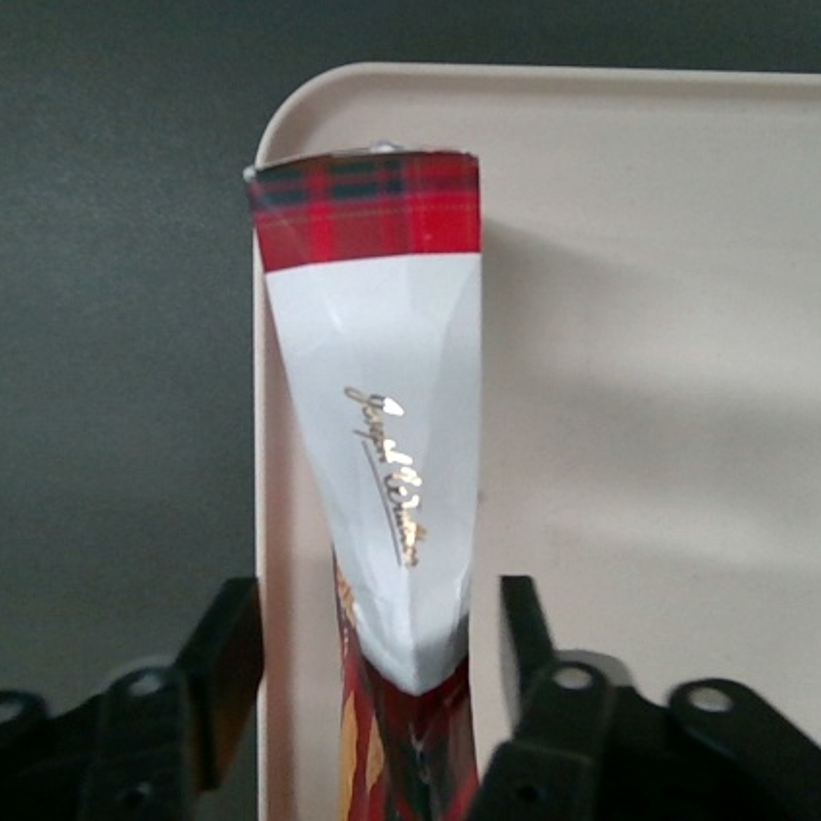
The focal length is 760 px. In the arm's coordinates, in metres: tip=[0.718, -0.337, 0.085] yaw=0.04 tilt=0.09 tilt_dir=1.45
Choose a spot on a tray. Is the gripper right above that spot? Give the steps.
Tray: pixel (765, 290)
Going straight down, the gripper lands at: (372, 605)
Gap right in the image: about 0.120 m
Gap up in the image: about 0.067 m
Image right, in the arm's axes = (cos(yaw), sin(yaw)) = (cos(0.04), sin(0.04)) = (0.999, 0.040)
Image up, in the arm's axes = (-sin(yaw), cos(yaw)) = (-0.040, 0.999)
Move = gap right * image right + gap up * image up = 0.120 * (0.999, 0.040) + 0.067 * (-0.040, 0.999) = (0.117, 0.072) m
Target = tip + move = (0.718, -0.337) + (0.117, 0.072) = (0.835, -0.265) m
Length of the move = sqrt(0.117^2 + 0.072^2) = 0.137 m
Lined up (within 0.02 m)? 0.137 >= 0.02, so no
